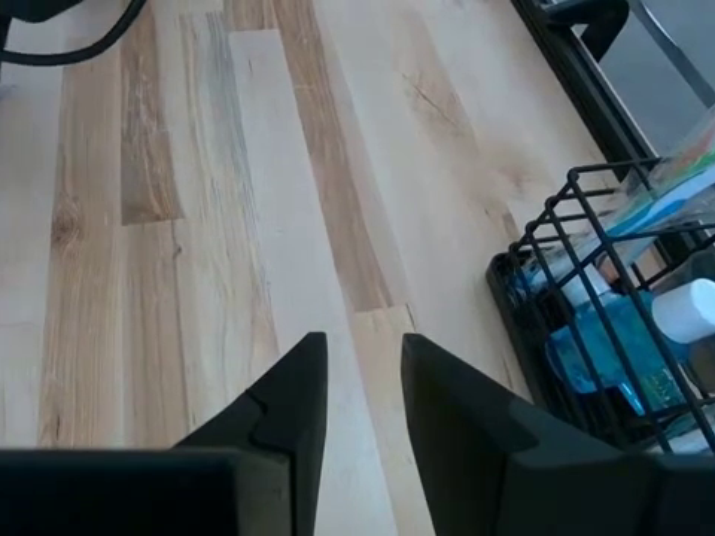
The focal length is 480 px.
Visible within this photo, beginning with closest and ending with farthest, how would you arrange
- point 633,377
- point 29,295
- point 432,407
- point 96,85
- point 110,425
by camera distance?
1. point 432,407
2. point 633,377
3. point 110,425
4. point 29,295
5. point 96,85

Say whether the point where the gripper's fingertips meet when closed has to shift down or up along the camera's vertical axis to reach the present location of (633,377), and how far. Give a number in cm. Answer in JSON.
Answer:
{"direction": "down", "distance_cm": 2.7}

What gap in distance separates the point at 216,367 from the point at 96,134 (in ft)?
0.650

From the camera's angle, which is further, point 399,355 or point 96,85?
point 96,85

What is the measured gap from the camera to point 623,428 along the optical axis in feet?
0.848

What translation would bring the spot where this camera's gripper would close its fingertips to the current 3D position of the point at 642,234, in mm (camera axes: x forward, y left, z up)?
(110, -122, 33)

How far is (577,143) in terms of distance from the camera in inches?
15.39

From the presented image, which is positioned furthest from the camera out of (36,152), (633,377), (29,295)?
(36,152)

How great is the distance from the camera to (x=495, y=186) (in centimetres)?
36.0

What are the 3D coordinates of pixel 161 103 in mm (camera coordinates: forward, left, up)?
(355, 149, 125)

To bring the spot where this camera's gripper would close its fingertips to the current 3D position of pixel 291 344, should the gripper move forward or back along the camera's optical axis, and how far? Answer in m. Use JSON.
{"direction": "forward", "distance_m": 0.172}

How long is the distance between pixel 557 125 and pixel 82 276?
14.47 inches

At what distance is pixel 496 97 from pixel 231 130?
0.711 feet

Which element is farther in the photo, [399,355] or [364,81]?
[364,81]

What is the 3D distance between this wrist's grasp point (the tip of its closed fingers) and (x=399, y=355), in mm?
183

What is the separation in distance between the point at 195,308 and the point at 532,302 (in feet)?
0.649

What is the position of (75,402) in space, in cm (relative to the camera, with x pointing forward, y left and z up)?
(24.8, 15.3, -7.3)

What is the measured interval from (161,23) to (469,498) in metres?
0.445

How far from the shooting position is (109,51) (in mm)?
373

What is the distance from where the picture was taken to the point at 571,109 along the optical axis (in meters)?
0.409

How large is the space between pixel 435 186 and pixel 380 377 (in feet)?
0.484

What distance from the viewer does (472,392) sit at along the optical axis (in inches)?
3.02

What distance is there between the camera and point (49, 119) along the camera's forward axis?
333mm

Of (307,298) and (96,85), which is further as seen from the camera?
(96,85)

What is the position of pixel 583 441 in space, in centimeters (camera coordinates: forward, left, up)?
(6.3, -2.8, -2.2)

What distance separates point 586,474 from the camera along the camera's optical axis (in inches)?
1.80

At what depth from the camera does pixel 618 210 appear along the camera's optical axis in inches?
8.89
